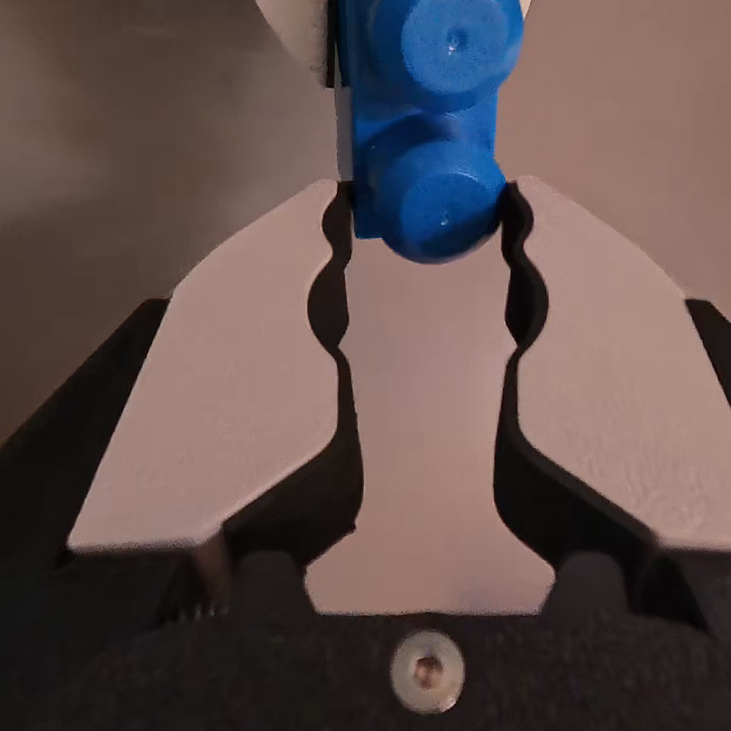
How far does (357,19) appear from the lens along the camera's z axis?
4.30 inches

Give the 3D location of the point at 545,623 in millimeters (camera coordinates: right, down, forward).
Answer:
(16, 20, 58)

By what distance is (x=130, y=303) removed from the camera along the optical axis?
0.848ft

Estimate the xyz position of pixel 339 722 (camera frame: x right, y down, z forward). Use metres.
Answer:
(-0.001, 0.025, 0.054)

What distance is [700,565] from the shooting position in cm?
6.4

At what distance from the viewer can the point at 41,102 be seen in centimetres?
24.5

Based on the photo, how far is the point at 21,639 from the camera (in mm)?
65

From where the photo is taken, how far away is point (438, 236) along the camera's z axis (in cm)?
12.0

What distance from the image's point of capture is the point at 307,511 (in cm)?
7.6

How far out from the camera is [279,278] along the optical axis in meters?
0.10

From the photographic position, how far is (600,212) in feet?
0.92
